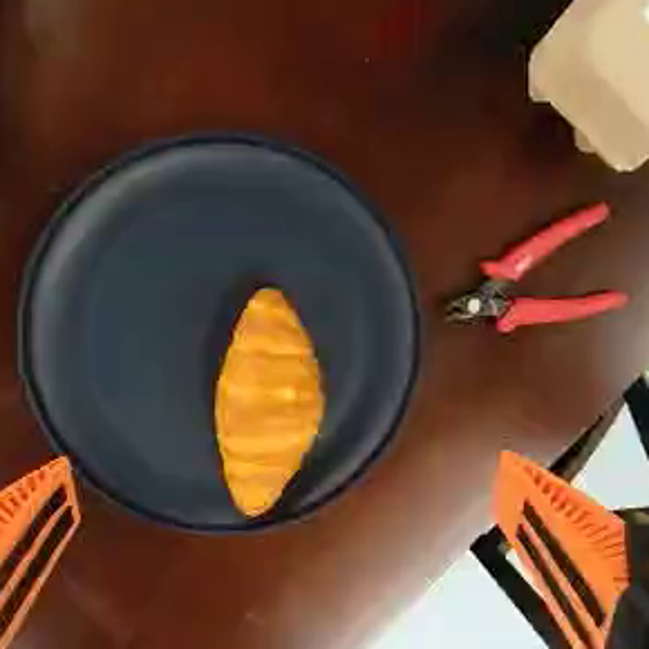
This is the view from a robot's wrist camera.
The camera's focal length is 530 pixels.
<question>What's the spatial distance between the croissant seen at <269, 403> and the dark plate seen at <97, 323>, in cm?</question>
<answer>approx. 13 cm</answer>
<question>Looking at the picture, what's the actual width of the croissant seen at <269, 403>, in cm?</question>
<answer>approx. 7 cm</answer>
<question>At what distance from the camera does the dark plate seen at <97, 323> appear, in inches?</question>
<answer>approx. 14 in</answer>
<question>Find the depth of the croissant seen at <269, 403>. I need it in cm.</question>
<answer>approx. 32 cm</answer>
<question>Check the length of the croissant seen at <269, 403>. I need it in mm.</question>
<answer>approx. 142 mm</answer>
